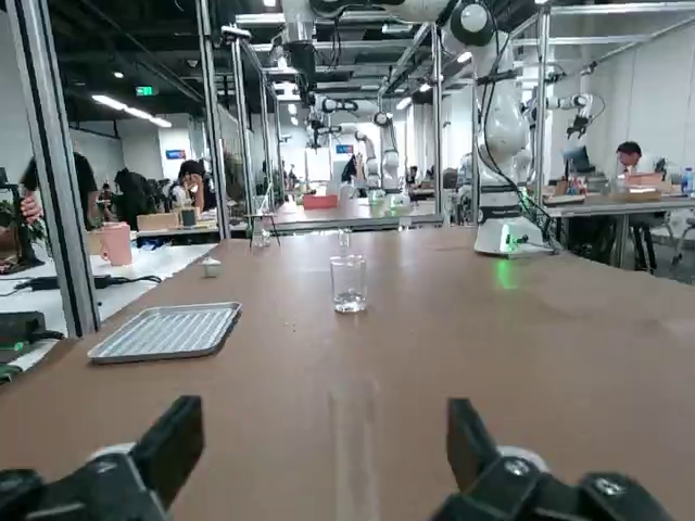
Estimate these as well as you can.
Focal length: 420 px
What's the depth to pixel (310,473)?
1) 370 mm 2) 1386 mm 3) 716 mm 4) 2683 mm
Answer: 1
What's the depth to pixel (49,405)?
1) 233 mm 2) 1126 mm 3) 106 mm 4) 512 mm
Answer: 4
which one is more distant pixel (467,357) or pixel (669,502)
1) pixel (669,502) 2) pixel (467,357)
Answer: 2
Given 700 mm, is pixel (406,262) nearer the camera than that?
1) No 2) Yes
Answer: 1
From this vantage point, how far off is pixel (138,275)?
1) 2485 mm 2) 689 mm 3) 1309 mm
Answer: 3
Is the gap between the camera and pixel (41,333) smaller than 400 mm?
1) No 2) Yes
Answer: 1
What's the 3D distance pixel (467,357) to pixel (138,275)?
1) 1100 mm 2) 1994 mm
Answer: 1
Straight-line distance, pixel (406,262) to pixel (310,473)?
1) 916 mm 2) 1719 mm
Answer: 1
